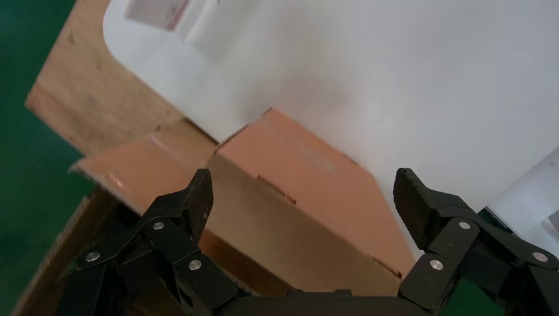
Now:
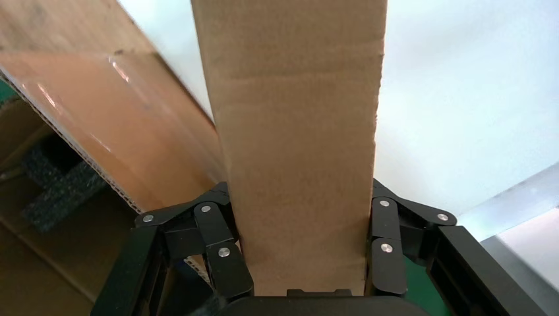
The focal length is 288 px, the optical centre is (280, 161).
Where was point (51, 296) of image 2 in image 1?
out of view
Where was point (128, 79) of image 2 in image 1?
[167, 148]
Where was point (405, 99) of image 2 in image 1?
[409, 95]
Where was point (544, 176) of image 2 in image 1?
out of view
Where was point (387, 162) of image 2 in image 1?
[411, 157]
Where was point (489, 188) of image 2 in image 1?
[527, 157]
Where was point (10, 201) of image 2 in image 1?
hidden
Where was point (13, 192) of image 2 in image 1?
hidden
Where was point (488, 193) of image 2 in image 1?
[527, 163]
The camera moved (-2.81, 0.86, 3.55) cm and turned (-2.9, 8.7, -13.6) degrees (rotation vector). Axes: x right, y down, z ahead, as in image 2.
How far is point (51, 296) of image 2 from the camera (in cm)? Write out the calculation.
Match in image 1: out of view, so can't triangulate
Estimated depth ≈ 37.7 cm
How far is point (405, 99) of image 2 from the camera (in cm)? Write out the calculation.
Match in image 1: (409, 95)
Lens distortion: small
Without the rotation = (409, 95) rotated by (2.9, -8.7, 13.6) degrees = (374, 110)
Disparity in x = 374 − 405 = -31 px
Pixels from centre = 374 − 280 = 94 px
Depth = (focal length × move right − pixels from centre × move ahead) ÷ disparity = (288 × (-2.81) − 94 × 3.55) ÷ (-31) = (-809.28 − 333.7) ÷ (-31) = -1142.98 ÷ (-31) = 36.9 cm
